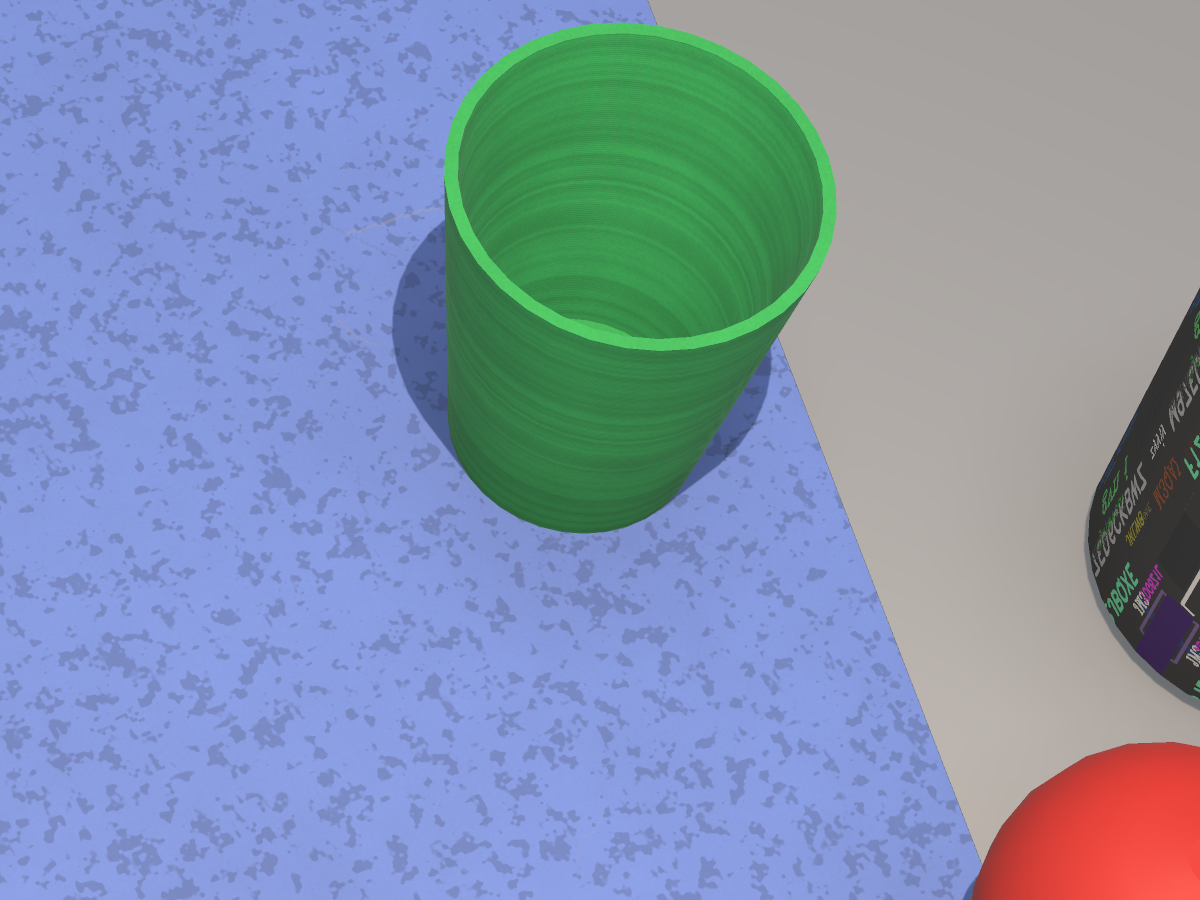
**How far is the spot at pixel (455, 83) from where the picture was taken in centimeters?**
roughly 97.3 centimetres

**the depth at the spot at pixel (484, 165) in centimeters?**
roughly 86.8 centimetres

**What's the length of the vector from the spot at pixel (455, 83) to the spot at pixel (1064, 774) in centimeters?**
roughly 25.4 centimetres

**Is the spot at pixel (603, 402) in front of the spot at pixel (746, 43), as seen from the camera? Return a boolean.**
true

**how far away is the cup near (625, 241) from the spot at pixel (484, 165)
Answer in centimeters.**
roughly 5.8 centimetres

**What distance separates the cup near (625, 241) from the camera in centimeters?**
roughly 91.4 centimetres

